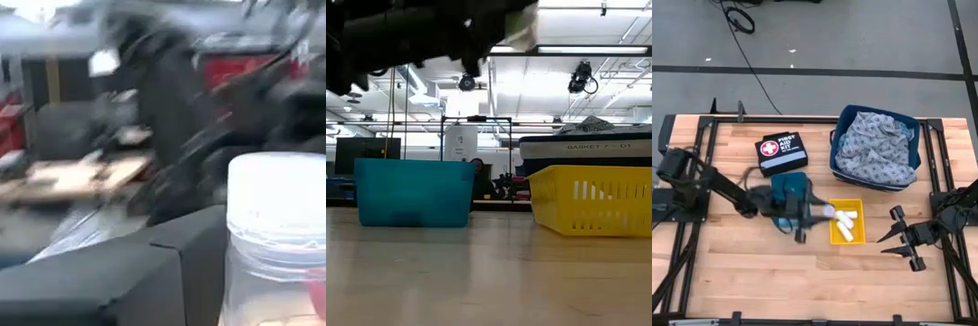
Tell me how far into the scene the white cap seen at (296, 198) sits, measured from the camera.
7.8 centimeters
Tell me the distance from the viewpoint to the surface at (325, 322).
8.1 centimeters
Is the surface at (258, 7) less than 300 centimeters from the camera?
no
